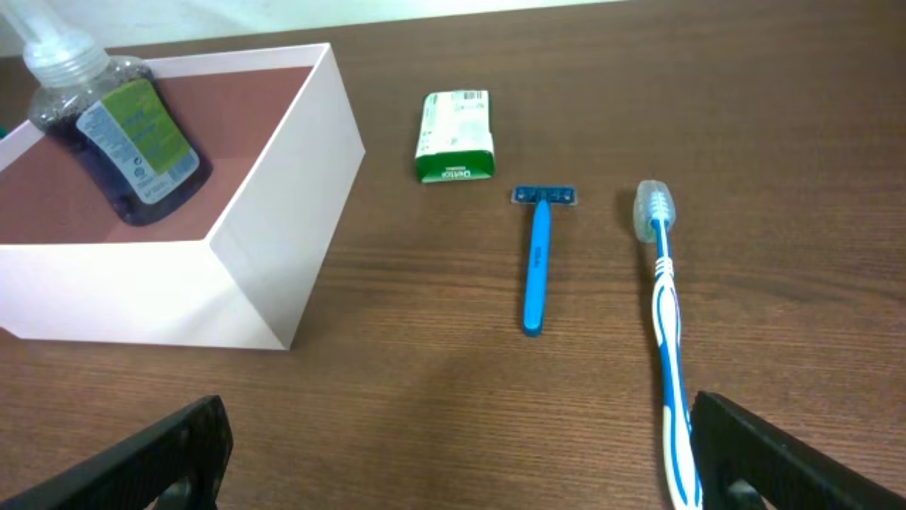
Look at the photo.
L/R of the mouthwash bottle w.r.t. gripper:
left
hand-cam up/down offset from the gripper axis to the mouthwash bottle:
up by 15 mm
